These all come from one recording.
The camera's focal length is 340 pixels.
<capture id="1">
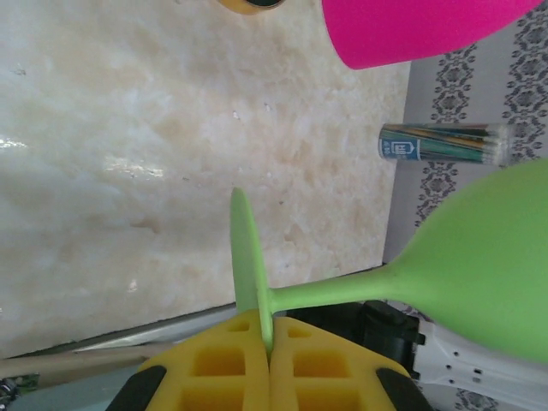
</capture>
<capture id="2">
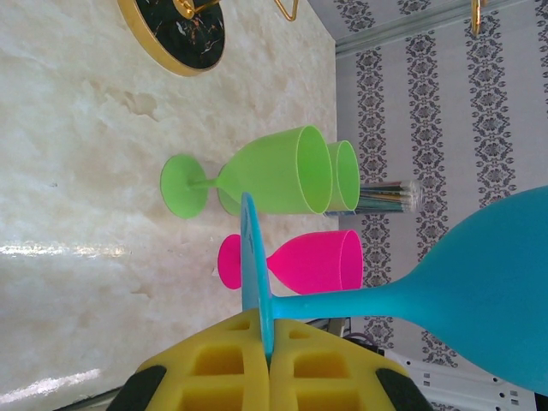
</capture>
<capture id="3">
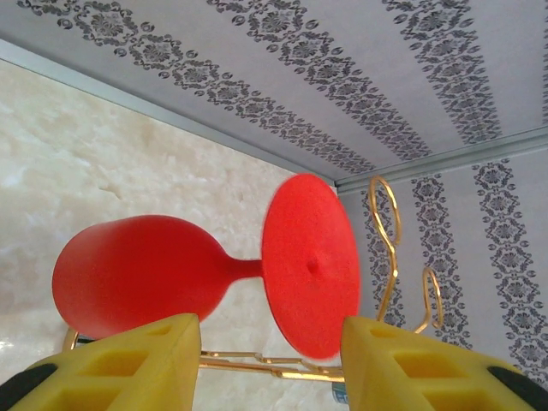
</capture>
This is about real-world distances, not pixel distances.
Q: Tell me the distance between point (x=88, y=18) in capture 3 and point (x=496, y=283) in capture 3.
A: 82 centimetres
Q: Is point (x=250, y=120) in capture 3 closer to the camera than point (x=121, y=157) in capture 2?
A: No
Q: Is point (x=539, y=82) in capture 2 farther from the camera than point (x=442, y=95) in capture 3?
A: Yes
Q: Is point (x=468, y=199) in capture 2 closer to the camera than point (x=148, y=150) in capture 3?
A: No
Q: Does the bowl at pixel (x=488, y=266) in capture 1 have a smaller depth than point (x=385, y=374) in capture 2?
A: No
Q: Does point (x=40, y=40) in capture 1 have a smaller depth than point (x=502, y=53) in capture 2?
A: Yes
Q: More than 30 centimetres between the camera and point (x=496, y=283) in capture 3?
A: Yes
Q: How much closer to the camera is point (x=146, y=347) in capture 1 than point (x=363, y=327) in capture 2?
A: 55 centimetres
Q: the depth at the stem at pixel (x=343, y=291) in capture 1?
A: 11 centimetres
